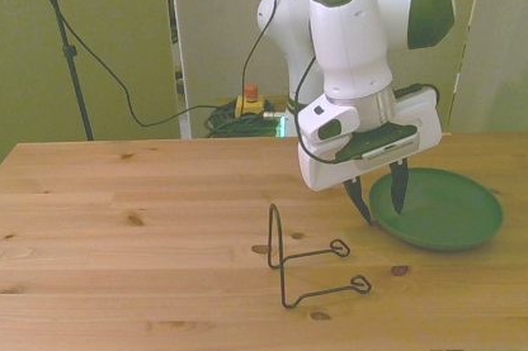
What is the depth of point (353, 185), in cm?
70.1
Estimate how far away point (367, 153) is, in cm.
67.2
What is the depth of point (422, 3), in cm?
60.7
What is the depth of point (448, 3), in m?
0.608
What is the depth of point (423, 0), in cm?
60.6
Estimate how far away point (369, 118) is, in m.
0.618
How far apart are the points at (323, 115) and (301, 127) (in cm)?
3.2
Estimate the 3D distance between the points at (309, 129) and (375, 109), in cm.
8.4
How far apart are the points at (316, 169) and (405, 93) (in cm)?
15.3
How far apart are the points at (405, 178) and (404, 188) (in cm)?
1.7
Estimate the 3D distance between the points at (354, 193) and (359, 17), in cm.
25.4
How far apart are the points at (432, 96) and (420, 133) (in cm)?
5.1
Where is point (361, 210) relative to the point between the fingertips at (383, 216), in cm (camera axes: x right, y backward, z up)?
-4.1, 2.8, 1.0
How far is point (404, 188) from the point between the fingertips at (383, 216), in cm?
5.7
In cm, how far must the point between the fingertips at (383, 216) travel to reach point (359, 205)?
5.8
